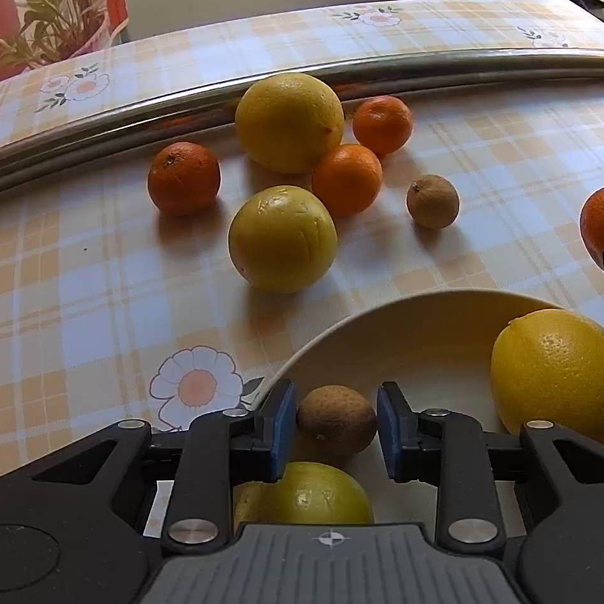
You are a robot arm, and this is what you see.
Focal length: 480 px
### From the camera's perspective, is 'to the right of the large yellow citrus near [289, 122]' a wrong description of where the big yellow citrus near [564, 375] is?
No.

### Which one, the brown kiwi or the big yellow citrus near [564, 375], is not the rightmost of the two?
The brown kiwi.

